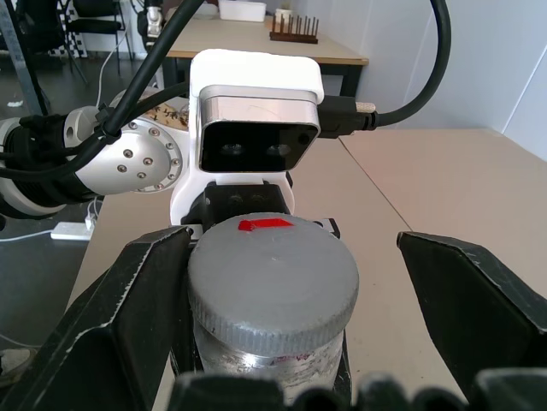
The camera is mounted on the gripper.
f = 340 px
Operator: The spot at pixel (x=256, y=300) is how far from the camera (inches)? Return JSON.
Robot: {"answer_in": 3.2}
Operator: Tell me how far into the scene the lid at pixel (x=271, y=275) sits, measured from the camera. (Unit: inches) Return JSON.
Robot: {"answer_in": 3.4}
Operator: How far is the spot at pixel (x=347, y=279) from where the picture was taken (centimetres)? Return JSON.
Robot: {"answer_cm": 8.8}
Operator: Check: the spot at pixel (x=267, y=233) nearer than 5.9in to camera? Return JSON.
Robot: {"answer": true}
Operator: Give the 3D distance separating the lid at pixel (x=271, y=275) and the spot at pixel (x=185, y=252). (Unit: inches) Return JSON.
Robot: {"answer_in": 1.0}
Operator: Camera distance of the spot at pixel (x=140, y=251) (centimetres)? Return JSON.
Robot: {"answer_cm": 7.2}
